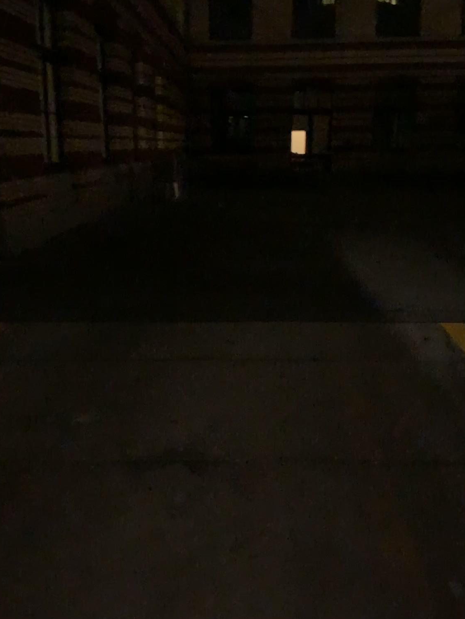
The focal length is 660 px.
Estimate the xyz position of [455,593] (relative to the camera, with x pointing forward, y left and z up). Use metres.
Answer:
(2.14, -0.70, -0.89)

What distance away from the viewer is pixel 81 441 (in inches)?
120

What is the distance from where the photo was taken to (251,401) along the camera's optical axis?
3444 millimetres

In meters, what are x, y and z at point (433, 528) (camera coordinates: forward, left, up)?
(2.44, -0.73, -0.79)

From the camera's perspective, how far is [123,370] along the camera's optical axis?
3835mm

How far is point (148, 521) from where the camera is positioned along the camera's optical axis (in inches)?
97.2

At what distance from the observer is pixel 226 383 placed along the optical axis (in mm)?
3668

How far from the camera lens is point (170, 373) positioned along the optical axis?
379cm

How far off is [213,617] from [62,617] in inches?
17.9

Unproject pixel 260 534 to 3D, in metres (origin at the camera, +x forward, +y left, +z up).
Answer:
(2.40, -0.10, -0.80)

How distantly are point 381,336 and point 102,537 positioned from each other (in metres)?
2.53

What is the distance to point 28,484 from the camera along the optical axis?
2.71 m

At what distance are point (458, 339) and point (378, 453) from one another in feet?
5.19

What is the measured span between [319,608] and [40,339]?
9.25 feet

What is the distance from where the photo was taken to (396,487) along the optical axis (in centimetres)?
268

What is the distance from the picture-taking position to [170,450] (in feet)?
9.72
